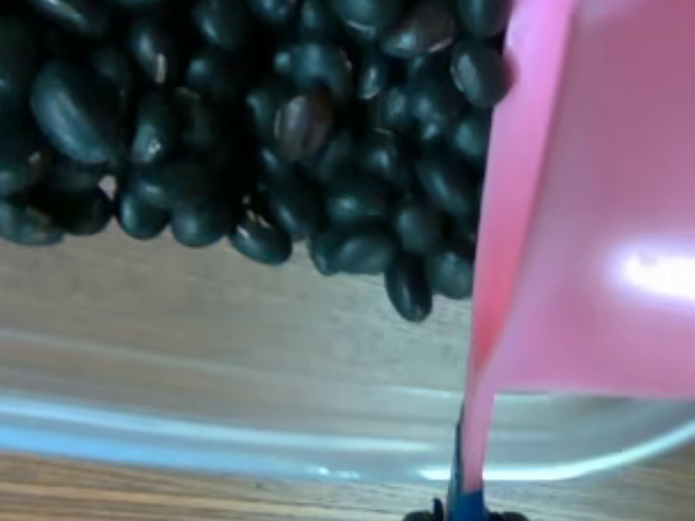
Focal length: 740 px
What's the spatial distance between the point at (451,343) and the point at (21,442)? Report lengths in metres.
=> 0.109
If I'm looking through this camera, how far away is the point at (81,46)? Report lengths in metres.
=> 0.098
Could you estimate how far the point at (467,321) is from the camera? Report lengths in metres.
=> 0.190
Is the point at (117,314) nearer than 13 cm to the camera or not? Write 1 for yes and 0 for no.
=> 0
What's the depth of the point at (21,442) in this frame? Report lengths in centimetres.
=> 19.5
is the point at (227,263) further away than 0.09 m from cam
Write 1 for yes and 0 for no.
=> 1
